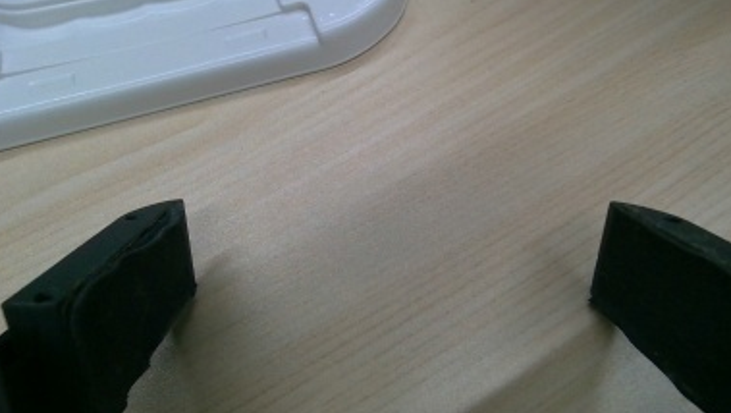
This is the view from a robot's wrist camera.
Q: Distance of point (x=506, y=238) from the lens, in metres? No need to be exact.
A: 0.11 m
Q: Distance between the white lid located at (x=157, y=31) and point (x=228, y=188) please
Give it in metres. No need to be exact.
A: 0.06 m
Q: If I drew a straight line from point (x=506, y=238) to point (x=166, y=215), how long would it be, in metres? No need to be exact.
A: 0.08 m
